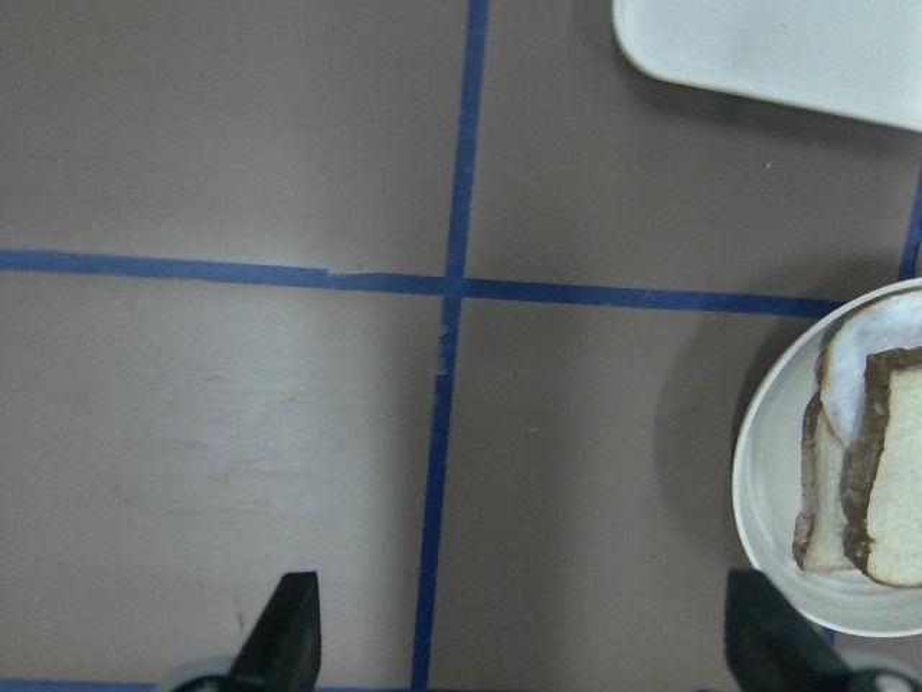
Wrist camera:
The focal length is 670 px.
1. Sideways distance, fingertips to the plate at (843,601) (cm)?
right by 19.9 cm
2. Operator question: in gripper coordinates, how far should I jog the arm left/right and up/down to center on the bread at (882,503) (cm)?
right by 19.7 cm and down by 4.0 cm
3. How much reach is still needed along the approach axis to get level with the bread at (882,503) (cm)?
~17.4 cm
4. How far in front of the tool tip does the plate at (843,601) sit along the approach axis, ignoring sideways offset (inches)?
~8.0 in
